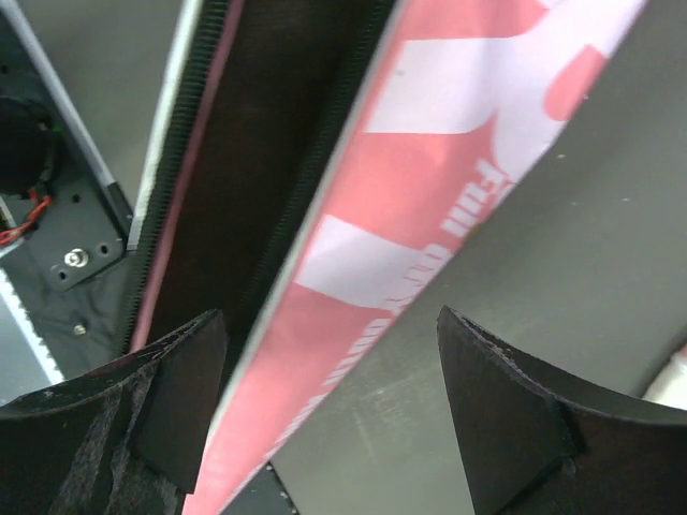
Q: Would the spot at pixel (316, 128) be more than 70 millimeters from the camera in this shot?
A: Yes
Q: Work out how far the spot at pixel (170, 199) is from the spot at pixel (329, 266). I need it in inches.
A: 2.3 inches or so.
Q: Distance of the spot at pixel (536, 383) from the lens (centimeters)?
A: Close to 8.4 centimeters.
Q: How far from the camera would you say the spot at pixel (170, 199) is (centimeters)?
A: Approximately 12.1 centimeters.
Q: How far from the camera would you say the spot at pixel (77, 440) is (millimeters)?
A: The spot at pixel (77, 440) sits about 63 millimeters away.
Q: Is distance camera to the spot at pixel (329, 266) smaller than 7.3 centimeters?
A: No
